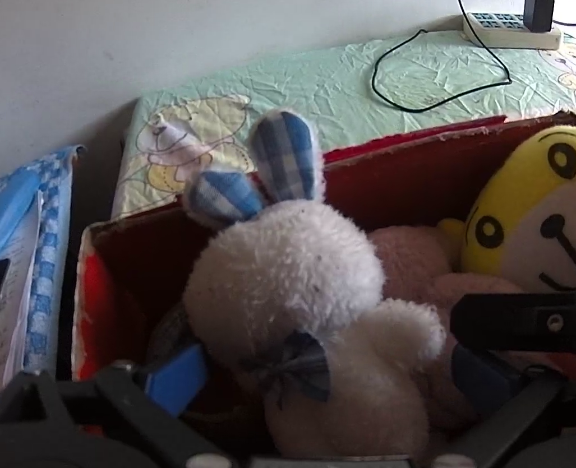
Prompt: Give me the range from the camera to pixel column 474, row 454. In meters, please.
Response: That's 0.059 metres.

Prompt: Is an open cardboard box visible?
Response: yes

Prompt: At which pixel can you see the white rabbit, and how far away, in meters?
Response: column 309, row 295, 0.134 metres

